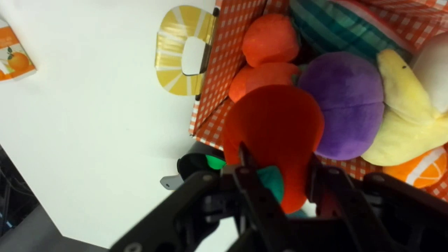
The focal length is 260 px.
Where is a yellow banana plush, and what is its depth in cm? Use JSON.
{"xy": [413, 132], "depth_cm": 19.6}
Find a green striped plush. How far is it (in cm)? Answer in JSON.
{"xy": [336, 32], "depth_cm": 21.3}
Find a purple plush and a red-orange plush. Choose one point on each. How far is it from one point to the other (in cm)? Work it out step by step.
Purple plush: pixel (340, 79), depth ≈ 19.0 cm
Red-orange plush: pixel (274, 119), depth ≈ 15.2 cm
Offset in the image plane ≈ 6.4 cm
Depth offset = 19.0 - 15.2 = 3.8 cm
Total distance = √(offset in the image plane² + depth offset²) = √(6.4² + 3.8²) = 7.4 cm
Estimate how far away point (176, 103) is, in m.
0.383
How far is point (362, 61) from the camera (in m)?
0.195
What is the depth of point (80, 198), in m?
0.630
